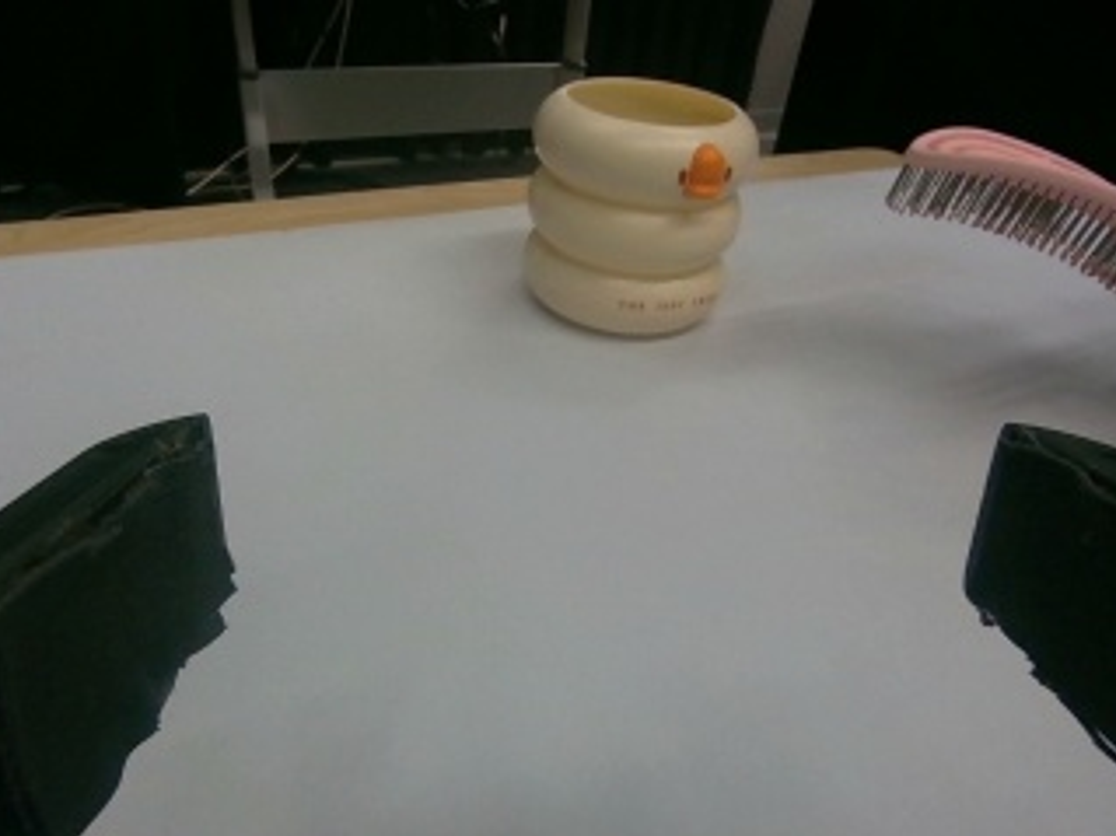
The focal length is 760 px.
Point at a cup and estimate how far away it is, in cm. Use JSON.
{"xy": [645, 208], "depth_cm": 32.7}
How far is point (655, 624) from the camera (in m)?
0.232
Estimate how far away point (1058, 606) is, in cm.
7.9
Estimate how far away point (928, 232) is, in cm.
51.8
